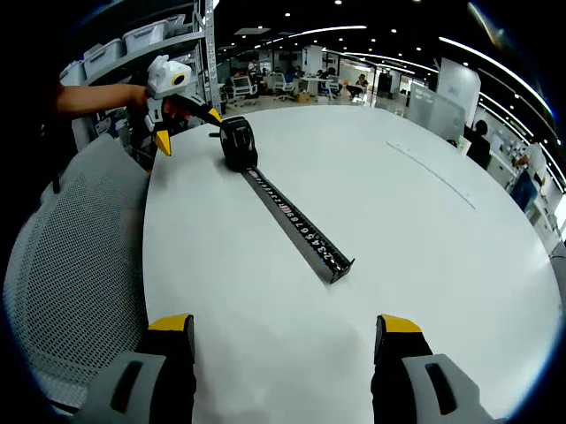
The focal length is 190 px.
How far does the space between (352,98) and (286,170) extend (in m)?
5.422

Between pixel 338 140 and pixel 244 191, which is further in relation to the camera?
pixel 338 140

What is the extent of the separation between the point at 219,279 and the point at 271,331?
7.0 cm

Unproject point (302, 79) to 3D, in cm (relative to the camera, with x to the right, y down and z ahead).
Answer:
(41.7, -365.1, 366.2)

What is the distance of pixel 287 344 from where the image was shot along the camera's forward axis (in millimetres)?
130

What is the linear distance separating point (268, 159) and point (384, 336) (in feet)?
1.050

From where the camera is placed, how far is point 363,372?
110mm

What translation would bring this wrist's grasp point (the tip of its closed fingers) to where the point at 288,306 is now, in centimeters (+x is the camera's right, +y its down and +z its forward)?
(-0.2, 1.0, 2.8)

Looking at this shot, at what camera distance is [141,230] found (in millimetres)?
241

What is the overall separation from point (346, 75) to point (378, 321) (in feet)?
19.531

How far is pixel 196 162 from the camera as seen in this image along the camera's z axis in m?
0.333

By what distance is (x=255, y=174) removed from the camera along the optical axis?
0.281m

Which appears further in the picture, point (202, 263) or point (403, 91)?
point (403, 91)

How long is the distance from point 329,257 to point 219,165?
260 millimetres

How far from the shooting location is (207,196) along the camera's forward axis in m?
0.257

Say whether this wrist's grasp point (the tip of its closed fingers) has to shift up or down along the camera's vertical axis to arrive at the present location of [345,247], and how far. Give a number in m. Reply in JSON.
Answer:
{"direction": "up", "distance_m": 0.037}

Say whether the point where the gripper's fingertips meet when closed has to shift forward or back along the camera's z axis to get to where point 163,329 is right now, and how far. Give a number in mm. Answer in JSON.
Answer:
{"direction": "back", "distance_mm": 47}

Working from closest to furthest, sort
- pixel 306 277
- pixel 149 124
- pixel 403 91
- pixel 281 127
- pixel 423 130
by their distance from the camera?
1. pixel 306 277
2. pixel 149 124
3. pixel 281 127
4. pixel 423 130
5. pixel 403 91

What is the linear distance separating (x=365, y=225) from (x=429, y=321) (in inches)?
5.53

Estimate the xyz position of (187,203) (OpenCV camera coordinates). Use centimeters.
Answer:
(-14.6, -3.1, 24.6)

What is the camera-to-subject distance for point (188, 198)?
0.838 ft

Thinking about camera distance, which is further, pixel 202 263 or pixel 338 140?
pixel 338 140

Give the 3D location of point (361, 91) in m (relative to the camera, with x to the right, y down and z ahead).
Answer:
(2.135, -3.808, 4.021)

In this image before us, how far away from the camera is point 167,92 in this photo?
225 millimetres

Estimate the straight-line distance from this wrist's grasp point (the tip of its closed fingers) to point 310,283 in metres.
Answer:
0.048

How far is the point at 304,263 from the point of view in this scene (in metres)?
0.184

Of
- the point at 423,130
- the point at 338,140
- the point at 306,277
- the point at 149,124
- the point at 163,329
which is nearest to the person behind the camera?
the point at 163,329
